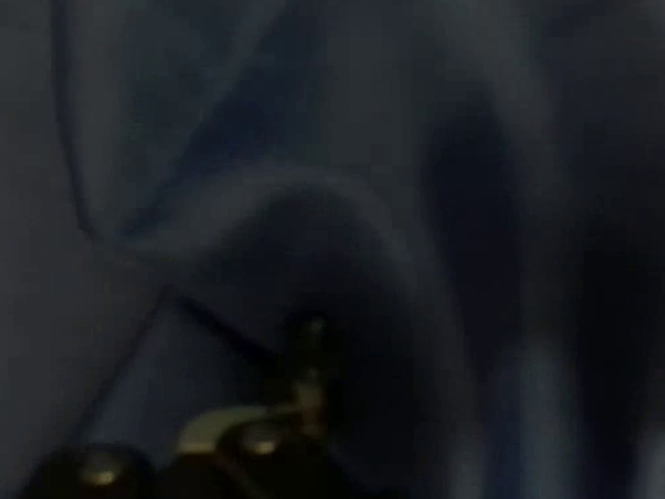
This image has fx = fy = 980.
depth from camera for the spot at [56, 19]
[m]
Roughly 0.171 metres from the viewpoint.
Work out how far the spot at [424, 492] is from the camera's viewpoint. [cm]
I'd estimate 16.4 centimetres.
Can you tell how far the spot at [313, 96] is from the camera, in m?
The depth is 0.160 metres.
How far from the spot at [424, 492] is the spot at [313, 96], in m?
I'd say 0.069 metres.
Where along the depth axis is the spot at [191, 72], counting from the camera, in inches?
The spot at [191, 72] sits about 6.6 inches away.
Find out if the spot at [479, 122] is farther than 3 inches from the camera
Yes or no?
Yes.
